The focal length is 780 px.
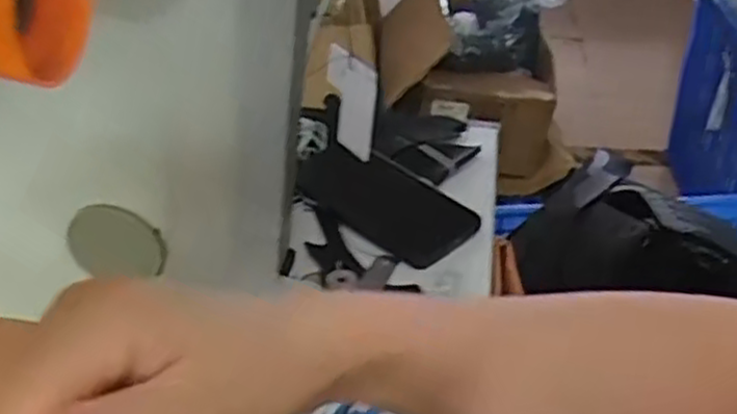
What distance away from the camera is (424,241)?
614mm

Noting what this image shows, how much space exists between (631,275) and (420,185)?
0.639ft

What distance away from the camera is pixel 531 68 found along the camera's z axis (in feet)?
6.070

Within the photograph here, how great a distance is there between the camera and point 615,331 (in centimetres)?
32.3

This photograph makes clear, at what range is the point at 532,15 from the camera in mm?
1896

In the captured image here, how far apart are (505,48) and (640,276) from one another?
4.225ft

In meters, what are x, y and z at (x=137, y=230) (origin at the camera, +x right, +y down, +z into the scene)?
(-0.108, 0.011, 0.370)

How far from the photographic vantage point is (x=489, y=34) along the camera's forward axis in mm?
1833

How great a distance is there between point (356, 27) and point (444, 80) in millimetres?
234

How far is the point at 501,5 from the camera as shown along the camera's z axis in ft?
6.249

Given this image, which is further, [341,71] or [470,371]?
[341,71]

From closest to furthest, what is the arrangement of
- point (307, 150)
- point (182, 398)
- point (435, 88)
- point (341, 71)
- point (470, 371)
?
point (182, 398) < point (470, 371) < point (341, 71) < point (307, 150) < point (435, 88)

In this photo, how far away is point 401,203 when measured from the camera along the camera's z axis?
2.111 feet

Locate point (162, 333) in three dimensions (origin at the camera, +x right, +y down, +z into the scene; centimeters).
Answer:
(-5.7, 3.5, 21.8)

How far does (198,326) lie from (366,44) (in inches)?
58.44

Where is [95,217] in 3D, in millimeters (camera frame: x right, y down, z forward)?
(-128, 5, 367)

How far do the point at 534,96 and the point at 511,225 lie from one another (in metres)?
0.811

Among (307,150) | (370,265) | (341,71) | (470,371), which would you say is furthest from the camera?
(307,150)

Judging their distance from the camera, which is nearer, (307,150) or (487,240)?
(487,240)

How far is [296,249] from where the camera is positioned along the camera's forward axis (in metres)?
0.620

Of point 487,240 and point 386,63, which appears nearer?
point 487,240

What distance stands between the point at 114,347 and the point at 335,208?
0.430m

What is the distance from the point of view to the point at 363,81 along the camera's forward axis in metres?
0.429
